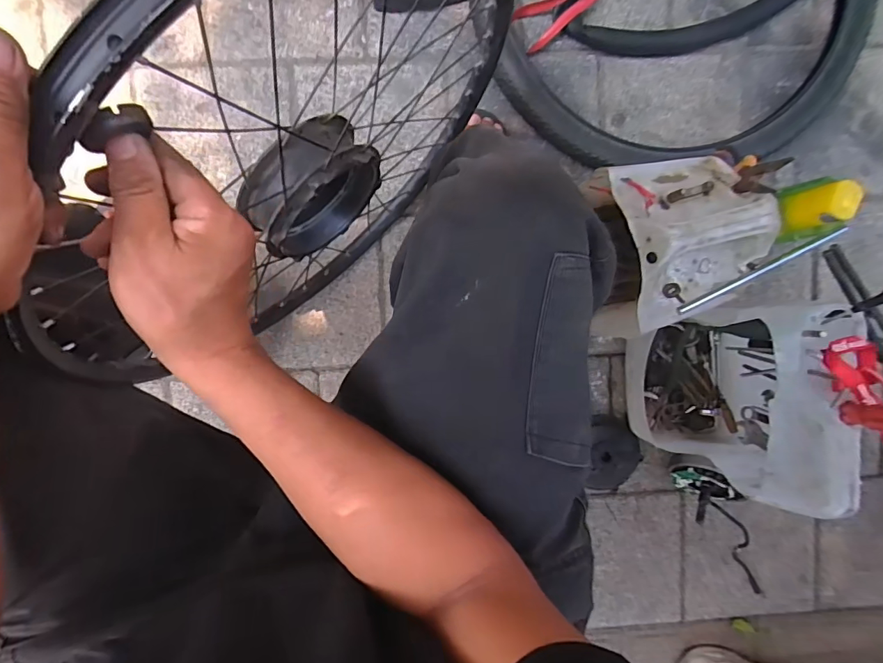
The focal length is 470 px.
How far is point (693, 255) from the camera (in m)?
0.46
